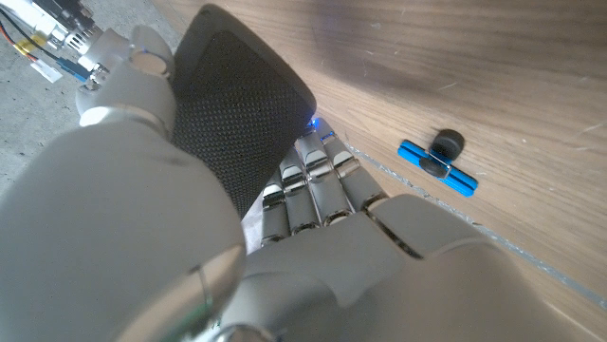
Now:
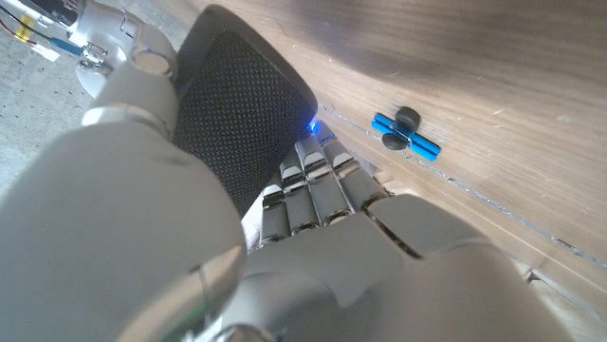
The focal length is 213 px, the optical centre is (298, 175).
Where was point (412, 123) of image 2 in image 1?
[456, 146]
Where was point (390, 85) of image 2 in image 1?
[437, 101]
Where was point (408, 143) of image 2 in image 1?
[447, 171]
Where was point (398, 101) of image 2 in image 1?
[441, 122]
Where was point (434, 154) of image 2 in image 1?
[472, 189]
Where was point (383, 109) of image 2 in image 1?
[415, 135]
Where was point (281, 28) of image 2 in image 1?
[314, 38]
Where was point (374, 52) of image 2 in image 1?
[431, 58]
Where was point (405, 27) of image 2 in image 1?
[493, 15]
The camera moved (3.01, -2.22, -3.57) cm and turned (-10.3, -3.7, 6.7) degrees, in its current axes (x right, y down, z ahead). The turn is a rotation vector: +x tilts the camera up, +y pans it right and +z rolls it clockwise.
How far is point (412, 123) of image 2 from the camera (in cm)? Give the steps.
Match in image 1: (456, 146)
Lens distortion: small
Corrected for the turn = (456, 146) rotated by (10.3, 3.7, -6.7) degrees = (480, 81)
Parallax in x = 480 - 412 = 68 px
Pixels from centre = 480 - 298 = 182 px
Depth = (focal length * move right - pixels from centre * move ahead) / parallax = (213 * 3.01 - 182 * (-3.57)) / 68 = (641.13 - (-649.74)) / 68 = 1290.87 / 68 = 19.0 cm
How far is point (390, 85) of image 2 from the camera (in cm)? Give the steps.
Match in image 1: (437, 101)
Lens distortion: small, but non-square pixels can throw off triangulation
Depth ~ 17.6 cm
